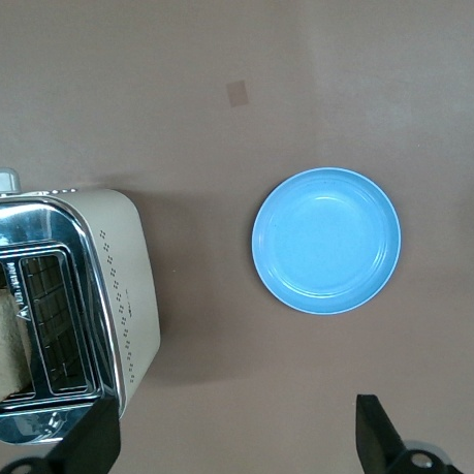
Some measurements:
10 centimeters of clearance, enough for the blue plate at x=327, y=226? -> no
